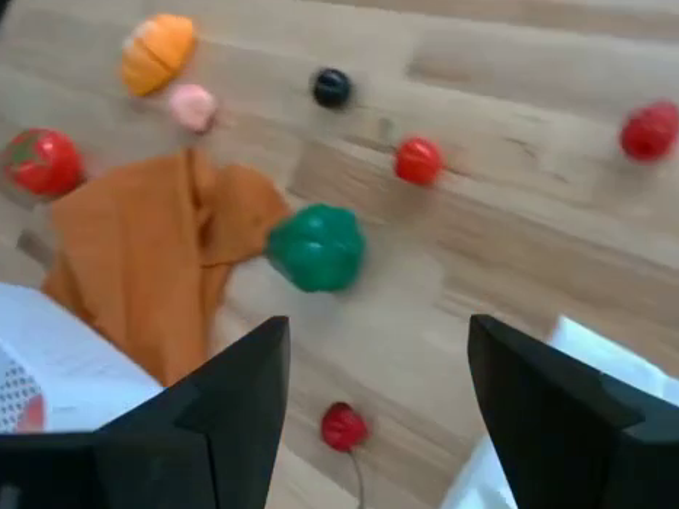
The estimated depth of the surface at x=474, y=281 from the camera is 0.240 metres.
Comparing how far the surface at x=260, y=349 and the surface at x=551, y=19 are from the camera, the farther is the surface at x=551, y=19.
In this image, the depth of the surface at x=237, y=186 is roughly 0.300 metres.
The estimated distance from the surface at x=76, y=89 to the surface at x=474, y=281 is 0.404 metres.
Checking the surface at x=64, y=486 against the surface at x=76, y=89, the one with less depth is the surface at x=64, y=486.
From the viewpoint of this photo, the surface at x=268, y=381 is 0.083 metres away.
